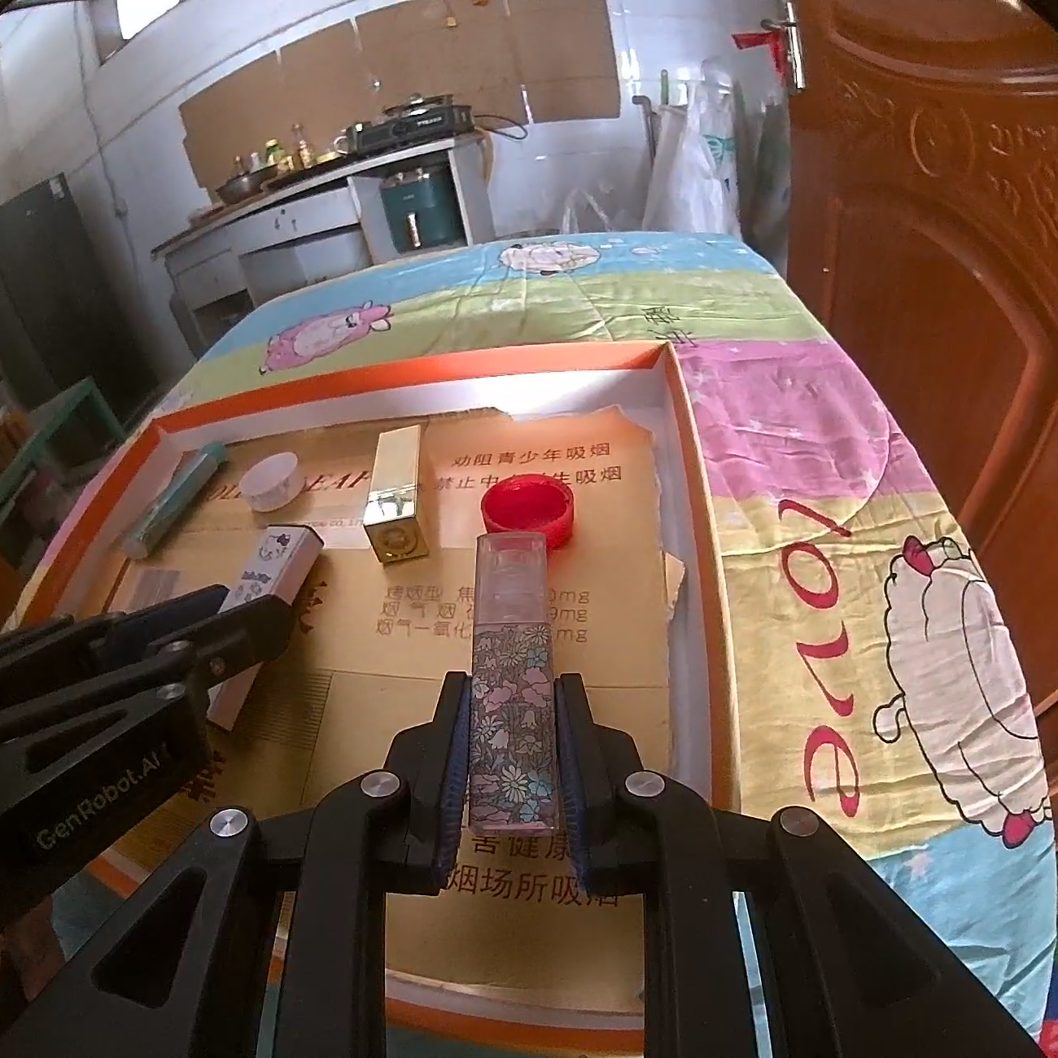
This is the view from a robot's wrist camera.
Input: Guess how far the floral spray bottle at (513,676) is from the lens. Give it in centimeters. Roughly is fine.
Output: Close to 12 cm.
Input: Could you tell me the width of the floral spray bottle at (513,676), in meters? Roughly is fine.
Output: 0.02 m wide.
